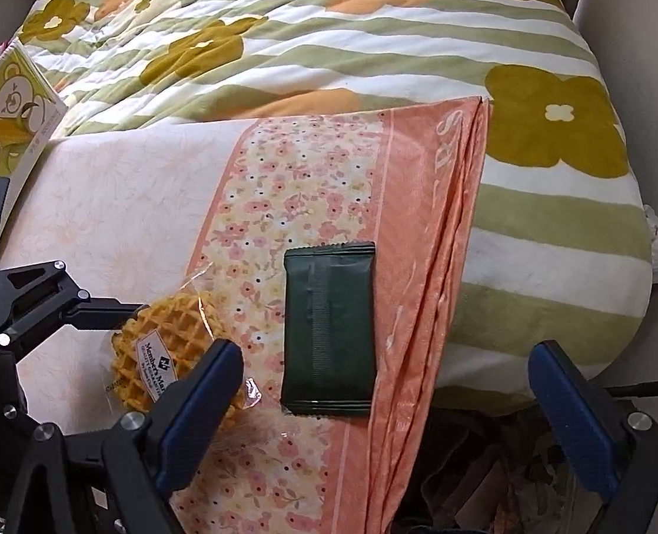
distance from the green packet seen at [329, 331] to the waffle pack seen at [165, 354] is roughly 88 mm
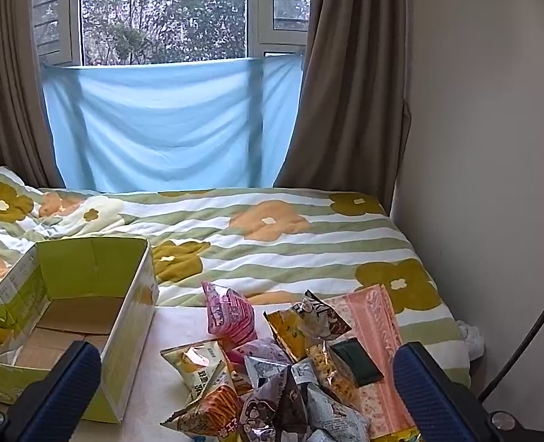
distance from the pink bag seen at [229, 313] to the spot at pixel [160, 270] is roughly 559 mm
